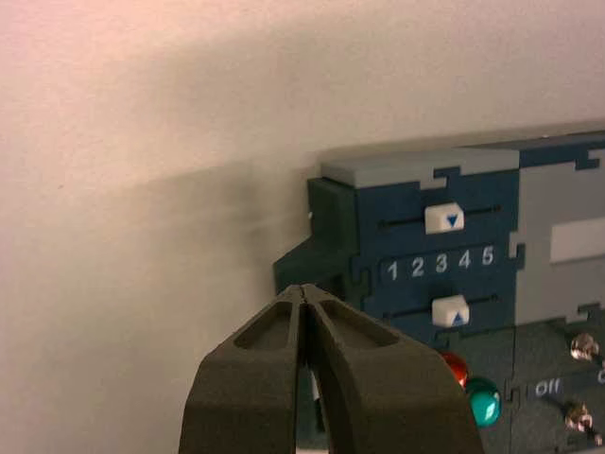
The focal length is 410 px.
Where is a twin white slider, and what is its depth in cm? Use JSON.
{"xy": [450, 310], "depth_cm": 23.0}
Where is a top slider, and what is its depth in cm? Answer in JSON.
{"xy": [443, 218], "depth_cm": 21.7}
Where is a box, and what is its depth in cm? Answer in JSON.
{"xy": [571, 203], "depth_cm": 24.5}
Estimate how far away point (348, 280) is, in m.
0.230
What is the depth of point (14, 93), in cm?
26.3
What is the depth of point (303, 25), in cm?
28.1
